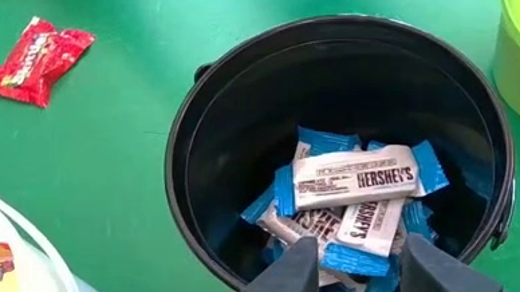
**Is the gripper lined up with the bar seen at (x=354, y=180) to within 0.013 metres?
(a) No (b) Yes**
a

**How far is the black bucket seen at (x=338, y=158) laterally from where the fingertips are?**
left: 0.002 metres

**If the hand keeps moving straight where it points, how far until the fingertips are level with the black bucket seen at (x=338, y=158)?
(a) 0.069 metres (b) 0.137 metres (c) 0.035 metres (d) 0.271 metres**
b

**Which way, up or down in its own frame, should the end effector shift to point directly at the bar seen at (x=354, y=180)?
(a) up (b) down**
b

